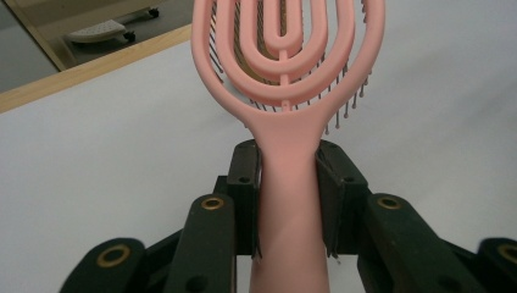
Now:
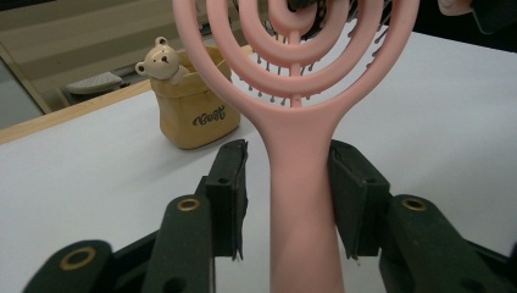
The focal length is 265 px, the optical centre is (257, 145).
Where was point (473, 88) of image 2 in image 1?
out of view
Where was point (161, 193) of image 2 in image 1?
[241, 133]
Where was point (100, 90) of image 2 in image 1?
[103, 40]
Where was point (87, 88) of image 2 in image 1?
[88, 37]
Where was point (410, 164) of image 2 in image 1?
[470, 109]
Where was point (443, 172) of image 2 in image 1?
[503, 116]
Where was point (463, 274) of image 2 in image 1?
on the gripper
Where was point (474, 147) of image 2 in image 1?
out of view
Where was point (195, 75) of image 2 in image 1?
hidden
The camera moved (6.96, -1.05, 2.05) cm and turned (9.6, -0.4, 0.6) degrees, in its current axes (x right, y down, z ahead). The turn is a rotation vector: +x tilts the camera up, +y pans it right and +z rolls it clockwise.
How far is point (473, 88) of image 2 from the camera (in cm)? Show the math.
Match in image 1: out of view, so can't triangulate
Depth by eye: about 30.0 cm
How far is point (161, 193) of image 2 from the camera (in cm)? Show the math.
Match in image 1: (241, 133)
Lens distortion: small
Without the rotation = (241, 133) rotated by (-9.6, 0.4, -0.6) degrees = (243, 178)
Disparity in x = 243 - 161 = 82 px
Pixels from centre = 243 - 257 = -14 px
Depth = (focal length * move right - pixels from centre * move ahead) / disparity = (265 * 6.96 - (-14) * 2.05) / 82 = (1844.4 - (-28.7)) / 82 = 1873.1 / 82 = 22.8 cm
